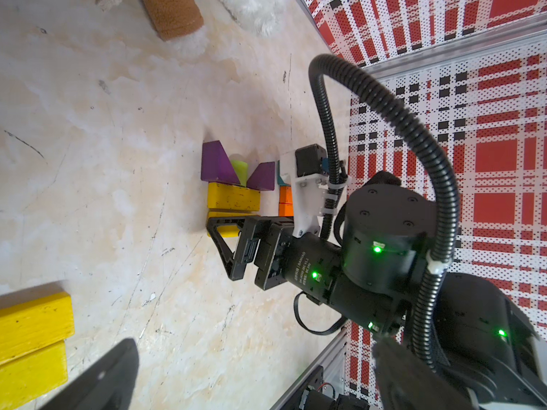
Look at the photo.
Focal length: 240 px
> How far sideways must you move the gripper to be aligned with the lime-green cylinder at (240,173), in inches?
left: 0.8
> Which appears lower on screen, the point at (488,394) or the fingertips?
the point at (488,394)
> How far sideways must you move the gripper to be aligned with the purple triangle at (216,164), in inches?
left: 1.7
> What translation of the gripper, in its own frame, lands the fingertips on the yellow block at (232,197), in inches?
left: 1.1, down: 1.4 and forward: 8.9
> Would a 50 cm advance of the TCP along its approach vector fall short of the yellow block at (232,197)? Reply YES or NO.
NO
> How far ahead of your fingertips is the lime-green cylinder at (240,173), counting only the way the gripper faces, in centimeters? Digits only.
24.7
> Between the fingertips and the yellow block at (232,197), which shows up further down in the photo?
the fingertips
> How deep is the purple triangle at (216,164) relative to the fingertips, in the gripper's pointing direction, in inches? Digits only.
8.1
